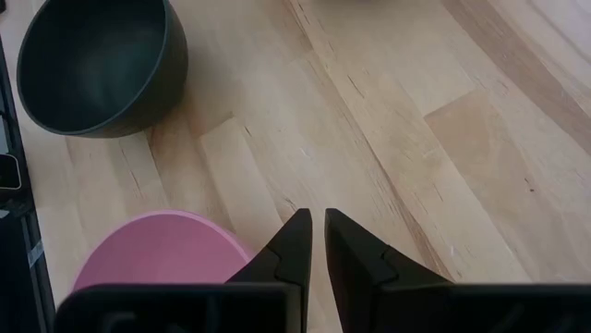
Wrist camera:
hand move to the pink bowl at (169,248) (millimeters) = 105 to the left, 81 down and 96 forward
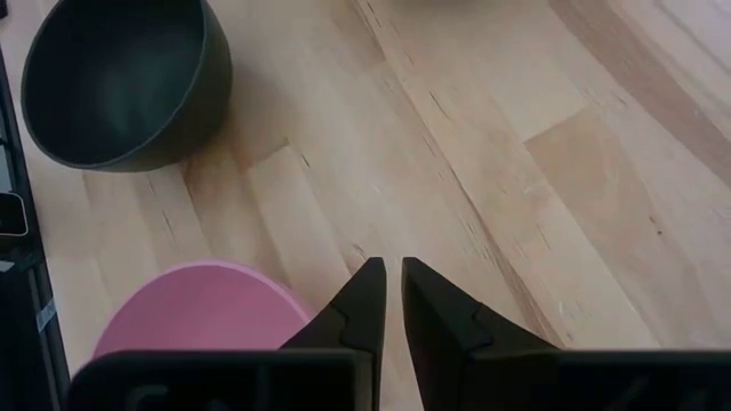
hand move to the pink bowl at (211,307) (millimeters) = 104 to the left, 82 down and 96 forward
